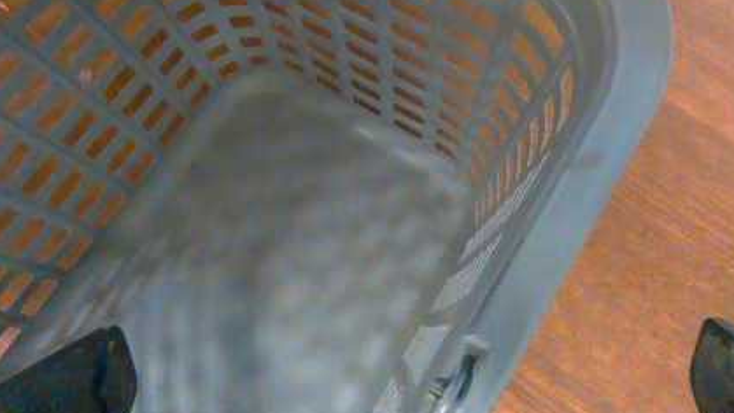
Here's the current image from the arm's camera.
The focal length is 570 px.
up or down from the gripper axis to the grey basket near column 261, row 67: down
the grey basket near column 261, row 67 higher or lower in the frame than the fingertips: higher
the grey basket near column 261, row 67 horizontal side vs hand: left
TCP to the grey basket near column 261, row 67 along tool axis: 36 centimetres
